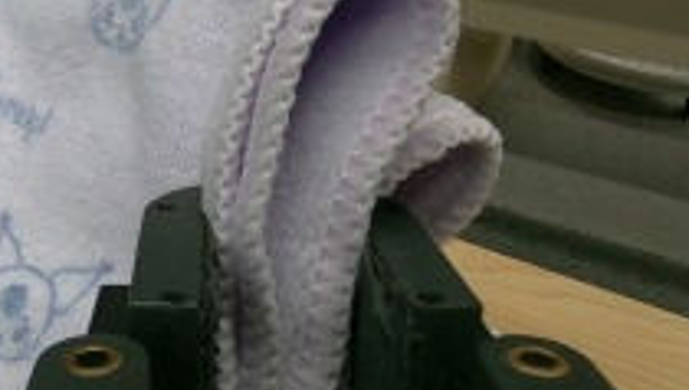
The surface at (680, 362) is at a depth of 40.5 centimeters.
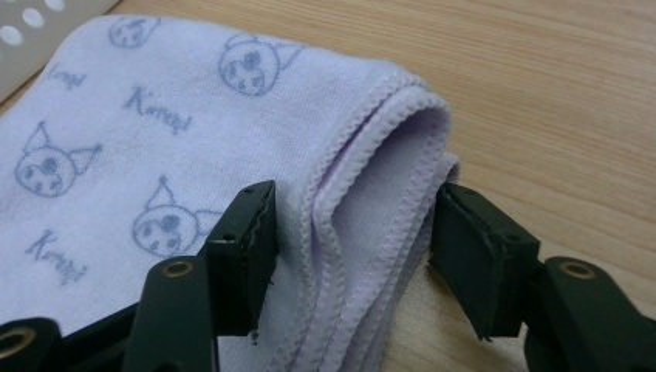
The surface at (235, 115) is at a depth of 10.3 centimeters.
